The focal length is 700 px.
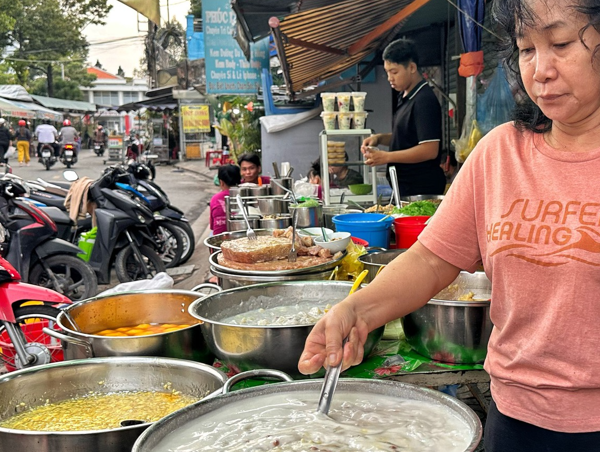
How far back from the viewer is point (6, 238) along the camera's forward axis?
651 cm

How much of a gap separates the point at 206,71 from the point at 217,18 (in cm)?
95

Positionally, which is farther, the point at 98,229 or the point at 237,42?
the point at 237,42

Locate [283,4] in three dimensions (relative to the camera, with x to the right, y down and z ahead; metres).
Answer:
(-0.16, -2.27, 7.32)

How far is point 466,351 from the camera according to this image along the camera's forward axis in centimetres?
218

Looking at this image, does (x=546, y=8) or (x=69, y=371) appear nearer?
(x=546, y=8)

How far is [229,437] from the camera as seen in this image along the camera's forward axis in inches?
63.6

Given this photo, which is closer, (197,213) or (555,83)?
(555,83)

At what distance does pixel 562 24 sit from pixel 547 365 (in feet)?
2.22

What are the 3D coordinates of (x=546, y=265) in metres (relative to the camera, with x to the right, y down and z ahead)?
(0.49, 0.08, 1.35)

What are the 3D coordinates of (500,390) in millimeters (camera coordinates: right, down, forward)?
(448, 368, 1523)

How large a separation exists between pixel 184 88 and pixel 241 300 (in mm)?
29837

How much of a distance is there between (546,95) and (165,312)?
2.05 m

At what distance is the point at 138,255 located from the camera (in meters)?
8.04

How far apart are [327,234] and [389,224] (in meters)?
0.32

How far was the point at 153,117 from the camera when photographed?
51.0 m

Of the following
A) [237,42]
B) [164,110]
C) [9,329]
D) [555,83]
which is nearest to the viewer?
[555,83]

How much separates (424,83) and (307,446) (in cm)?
373

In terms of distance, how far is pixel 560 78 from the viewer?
4.36ft

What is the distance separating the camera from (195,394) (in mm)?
2080

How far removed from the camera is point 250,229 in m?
3.88

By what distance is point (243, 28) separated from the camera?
8031 mm

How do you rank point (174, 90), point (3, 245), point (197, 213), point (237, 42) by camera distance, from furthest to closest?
point (174, 90) → point (197, 213) → point (237, 42) → point (3, 245)
